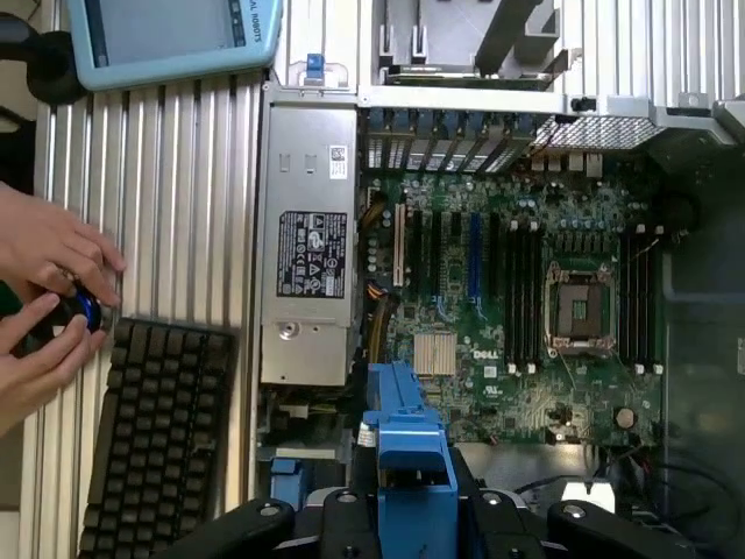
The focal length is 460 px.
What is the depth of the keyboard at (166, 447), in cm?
45.6
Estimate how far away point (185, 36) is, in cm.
48.4
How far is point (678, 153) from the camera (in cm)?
41.2
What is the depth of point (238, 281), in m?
0.503
